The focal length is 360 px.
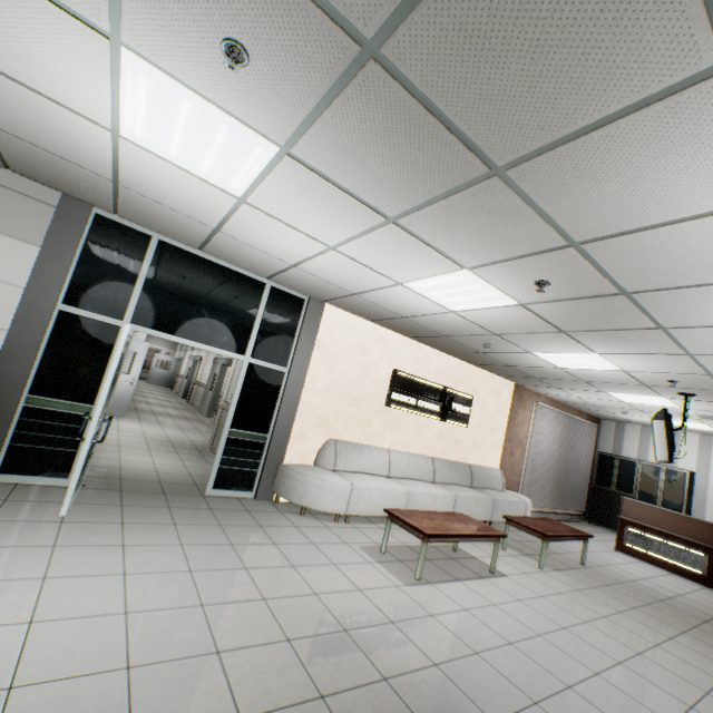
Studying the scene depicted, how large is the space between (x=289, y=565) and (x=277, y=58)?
407 centimetres

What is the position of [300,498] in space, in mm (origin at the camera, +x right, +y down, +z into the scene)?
(-818, 2065, 5184)

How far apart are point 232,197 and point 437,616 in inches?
171

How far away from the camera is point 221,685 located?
2.03 metres

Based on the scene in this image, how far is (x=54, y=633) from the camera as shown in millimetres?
2105

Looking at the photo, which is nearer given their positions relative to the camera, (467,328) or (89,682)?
(89,682)

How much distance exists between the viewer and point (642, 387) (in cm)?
643

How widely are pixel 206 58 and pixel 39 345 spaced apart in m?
3.82

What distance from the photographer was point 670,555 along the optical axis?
7281 millimetres

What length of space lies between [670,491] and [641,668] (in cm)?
867

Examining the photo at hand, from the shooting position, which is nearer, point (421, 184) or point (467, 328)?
point (421, 184)

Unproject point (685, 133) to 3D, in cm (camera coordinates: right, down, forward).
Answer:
(152, -103, 165)

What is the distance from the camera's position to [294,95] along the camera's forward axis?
1.98 m

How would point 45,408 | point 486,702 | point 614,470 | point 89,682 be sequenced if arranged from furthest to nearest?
1. point 614,470
2. point 45,408
3. point 486,702
4. point 89,682

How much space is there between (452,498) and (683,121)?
245 inches

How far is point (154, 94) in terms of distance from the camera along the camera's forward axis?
223cm

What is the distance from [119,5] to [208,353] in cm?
1620

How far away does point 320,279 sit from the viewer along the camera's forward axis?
4.91m

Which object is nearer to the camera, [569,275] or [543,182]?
[543,182]

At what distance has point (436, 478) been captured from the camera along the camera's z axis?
23.7ft

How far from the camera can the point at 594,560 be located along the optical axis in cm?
672

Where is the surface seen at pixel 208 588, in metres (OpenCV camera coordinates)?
(-1.20, 1.89, 2.91)

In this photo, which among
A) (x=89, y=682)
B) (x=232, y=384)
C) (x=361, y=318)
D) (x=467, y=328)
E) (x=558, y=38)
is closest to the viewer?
(x=558, y=38)
